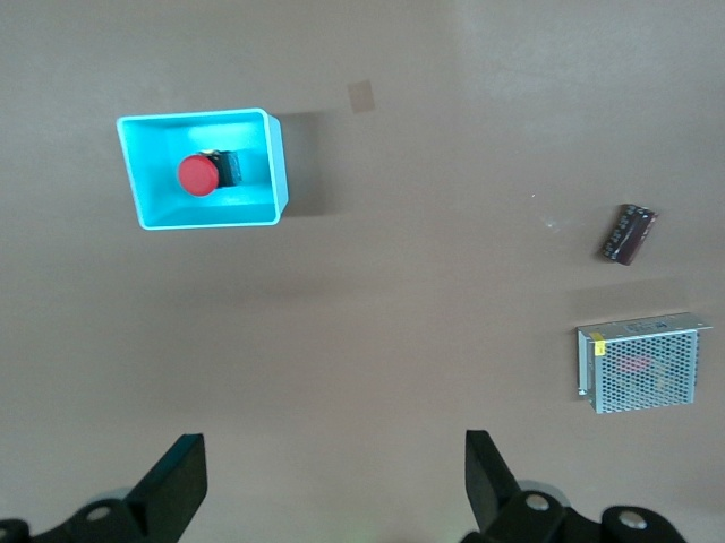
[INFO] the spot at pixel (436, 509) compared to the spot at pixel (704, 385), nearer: The spot at pixel (704, 385)
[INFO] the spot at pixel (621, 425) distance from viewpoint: 56.6 cm
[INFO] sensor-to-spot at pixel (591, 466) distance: 59.0 cm
